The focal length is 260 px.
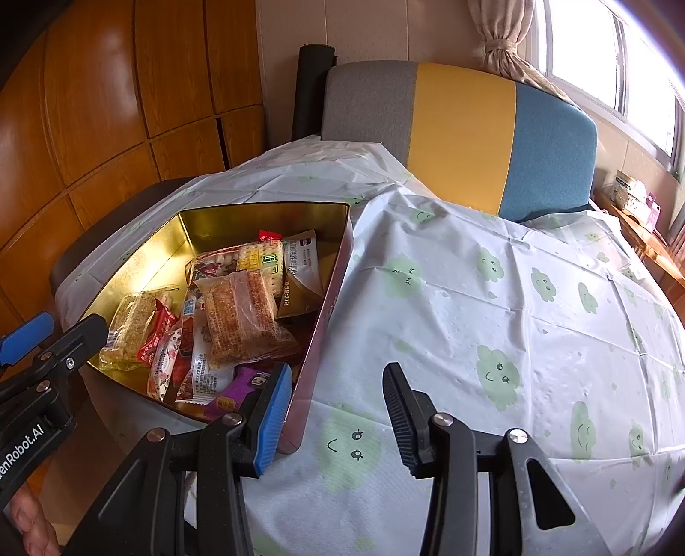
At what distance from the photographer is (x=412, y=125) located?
0.775m

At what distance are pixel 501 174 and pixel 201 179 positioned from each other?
0.976 metres

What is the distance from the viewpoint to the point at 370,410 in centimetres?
18.3

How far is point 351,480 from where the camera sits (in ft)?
0.477

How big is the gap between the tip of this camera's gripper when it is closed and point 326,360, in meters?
0.087

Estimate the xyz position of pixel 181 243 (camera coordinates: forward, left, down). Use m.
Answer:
(0.366, 0.250, -0.089)

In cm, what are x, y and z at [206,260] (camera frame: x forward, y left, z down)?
(30.0, 16.3, -4.9)

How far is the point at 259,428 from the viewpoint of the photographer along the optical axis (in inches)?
2.92

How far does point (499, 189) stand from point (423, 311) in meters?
0.815

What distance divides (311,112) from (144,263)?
1.030 metres

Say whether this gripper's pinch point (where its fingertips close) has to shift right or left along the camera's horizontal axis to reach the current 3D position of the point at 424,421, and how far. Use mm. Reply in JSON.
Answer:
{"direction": "right", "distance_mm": 27}

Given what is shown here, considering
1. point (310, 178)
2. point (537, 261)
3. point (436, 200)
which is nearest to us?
point (537, 261)

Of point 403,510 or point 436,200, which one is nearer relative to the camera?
point 403,510

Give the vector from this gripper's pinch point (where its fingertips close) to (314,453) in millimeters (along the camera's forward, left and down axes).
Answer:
(30, 16, 71)

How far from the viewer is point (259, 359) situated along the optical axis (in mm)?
193

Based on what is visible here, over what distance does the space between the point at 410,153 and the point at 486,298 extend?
0.785 m

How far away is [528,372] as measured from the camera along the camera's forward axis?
7.75 inches

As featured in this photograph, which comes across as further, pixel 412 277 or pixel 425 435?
pixel 412 277

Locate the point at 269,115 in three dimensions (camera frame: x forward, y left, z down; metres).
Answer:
(1.203, 0.383, -1.047)

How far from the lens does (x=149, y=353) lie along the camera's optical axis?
0.625ft

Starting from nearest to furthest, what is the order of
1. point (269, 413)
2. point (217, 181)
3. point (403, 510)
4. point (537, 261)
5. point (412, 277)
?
point (269, 413), point (403, 510), point (412, 277), point (537, 261), point (217, 181)

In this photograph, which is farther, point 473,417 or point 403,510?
point 473,417

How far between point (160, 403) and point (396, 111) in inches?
41.06

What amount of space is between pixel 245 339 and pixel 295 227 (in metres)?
0.199

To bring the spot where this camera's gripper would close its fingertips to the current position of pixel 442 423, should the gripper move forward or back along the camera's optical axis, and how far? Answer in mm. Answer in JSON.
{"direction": "back", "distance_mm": 56}

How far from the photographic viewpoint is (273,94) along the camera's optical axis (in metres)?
1.107

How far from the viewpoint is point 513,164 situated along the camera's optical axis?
26.78 inches
